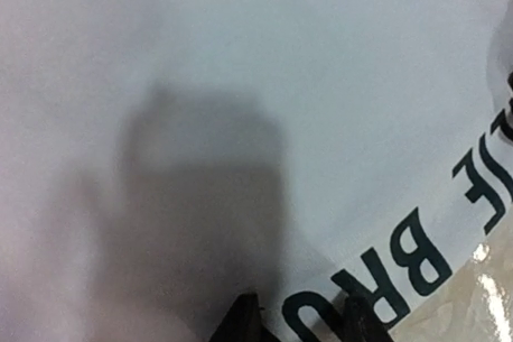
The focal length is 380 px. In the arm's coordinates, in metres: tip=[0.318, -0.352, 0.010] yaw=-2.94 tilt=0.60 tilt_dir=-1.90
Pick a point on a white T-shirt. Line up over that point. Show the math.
White T-shirt: at (229, 65)
Where the gripper would land: (300, 312)
Offset right in the image ~ -0.019 m
Offset up in the image ~ 0.064 m
Image right, in the arm's axes = (cos(yaw), sin(yaw)) = (cos(-2.94), sin(-2.94)) = (-0.980, -0.200)
Image up, in the arm's axes = (-sin(yaw), cos(yaw)) = (0.200, -0.980)
Move = offset right * image right + offset up * image up = -0.019 * (-0.980, -0.200) + 0.064 * (0.200, -0.980) = (0.031, -0.059) m
Goal = tip + move = (0.318, -0.352) + (0.031, -0.059) = (0.349, -0.411) m
Distance to move = sqrt(0.031**2 + (-0.059)**2) = 0.067 m
Already lined up (within 0.02 m)? 0.067 >= 0.02, so no
